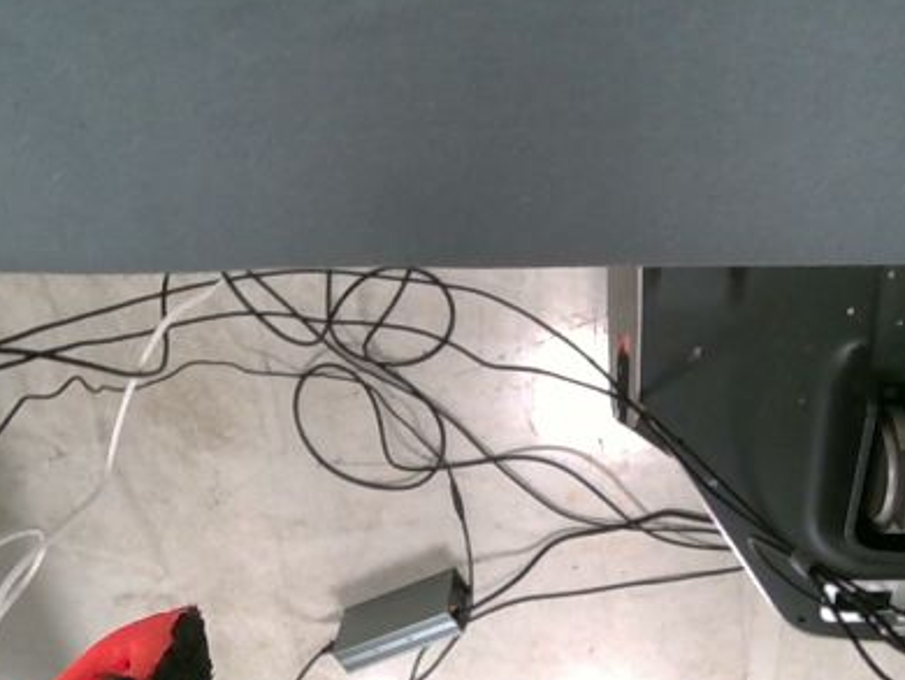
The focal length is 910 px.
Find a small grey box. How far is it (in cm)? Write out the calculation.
Position in the image: (425, 613)
Edge pixels: (336, 645), (468, 596)
Size in pixels = √((468 - 336)² + (645 - 596)²) = 141 px
Actual size ≈ 22.8 cm
Depth = focal length × actual size / size in pixels = 910 × 22.8 / 141 = 147.1 cm
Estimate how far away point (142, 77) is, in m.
0.185
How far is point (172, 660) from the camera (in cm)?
9.1
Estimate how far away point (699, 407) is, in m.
0.904
